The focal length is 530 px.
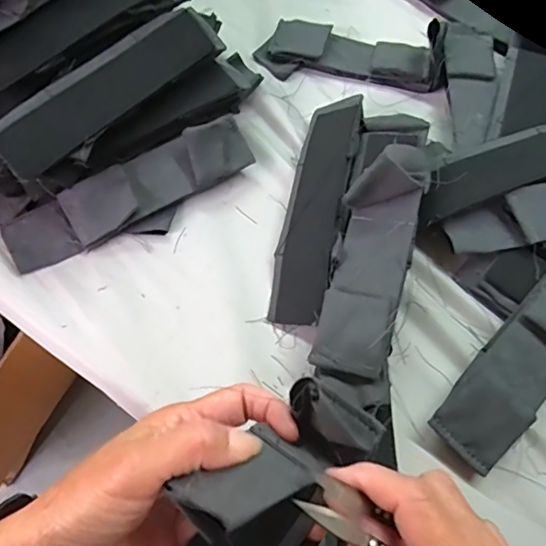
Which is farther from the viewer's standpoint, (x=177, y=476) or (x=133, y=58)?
(x=133, y=58)

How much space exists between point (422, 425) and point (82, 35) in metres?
0.367

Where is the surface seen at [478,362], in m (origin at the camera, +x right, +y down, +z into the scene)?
(0.138, 0.060, 0.356)

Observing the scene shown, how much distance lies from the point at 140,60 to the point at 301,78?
15.9 cm

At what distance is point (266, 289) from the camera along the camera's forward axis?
0.395 meters

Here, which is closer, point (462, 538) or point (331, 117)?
point (462, 538)

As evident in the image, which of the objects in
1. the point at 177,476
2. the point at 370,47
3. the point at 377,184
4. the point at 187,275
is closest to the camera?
the point at 177,476

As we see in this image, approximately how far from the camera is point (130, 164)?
0.416m

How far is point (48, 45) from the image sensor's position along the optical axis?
381 millimetres

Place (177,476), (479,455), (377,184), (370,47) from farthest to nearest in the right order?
(370,47), (377,184), (479,455), (177,476)

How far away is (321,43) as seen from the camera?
0.500m

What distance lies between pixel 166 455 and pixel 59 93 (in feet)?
0.910

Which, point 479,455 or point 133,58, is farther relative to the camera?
point 133,58

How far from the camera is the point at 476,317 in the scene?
38.4cm

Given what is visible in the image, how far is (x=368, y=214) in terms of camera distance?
38.4cm

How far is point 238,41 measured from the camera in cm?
51.1

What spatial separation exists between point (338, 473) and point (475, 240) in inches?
8.94

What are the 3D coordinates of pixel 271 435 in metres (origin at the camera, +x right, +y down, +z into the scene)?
(-0.001, 0.079, 0.258)

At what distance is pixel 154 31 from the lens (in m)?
0.414

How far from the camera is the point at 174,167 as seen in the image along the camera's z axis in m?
0.423

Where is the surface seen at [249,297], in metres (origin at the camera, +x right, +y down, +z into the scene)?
(-0.017, 0.018, 0.393)

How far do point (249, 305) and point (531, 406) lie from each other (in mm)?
197

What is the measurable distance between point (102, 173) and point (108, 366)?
0.477 feet
